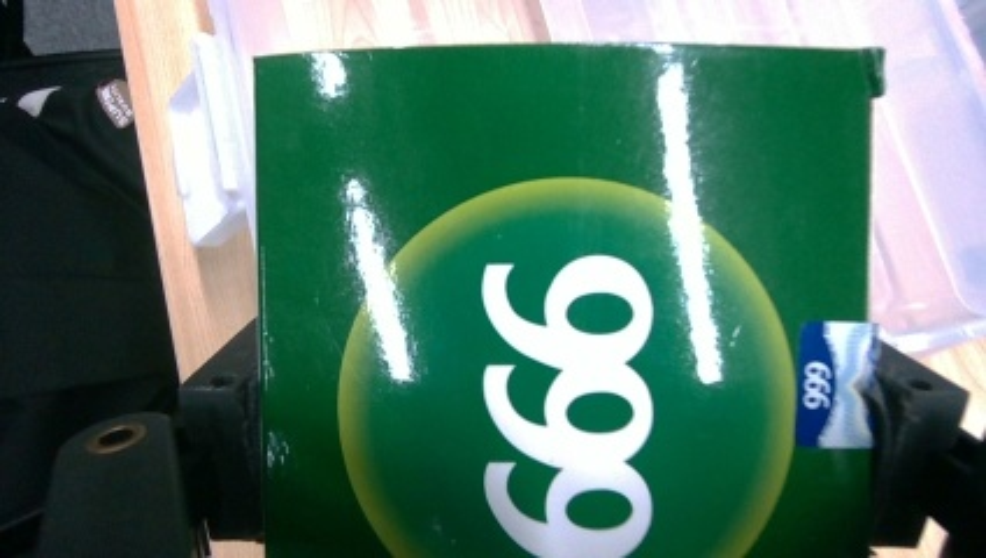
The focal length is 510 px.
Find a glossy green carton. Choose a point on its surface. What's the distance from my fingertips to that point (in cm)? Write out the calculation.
Where the fingertips would meet: at (532, 308), depth ≈ 11.2 cm
Glossy green carton: at (563, 217), depth ≈ 6.4 cm
Forward = object depth - fingertip depth = 6.4 - 11.2 = -4.8 cm
Right of the fingertips ≈ 0.0 cm
Down from the fingertips ≈ -1.4 cm
Total distance = √(forward² + right² + down²) = √((-4.8)² + 0.0² + (-1.4)²) = 5.0 cm
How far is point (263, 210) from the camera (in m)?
0.065
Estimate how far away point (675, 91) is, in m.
0.064
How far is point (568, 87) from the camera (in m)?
0.063
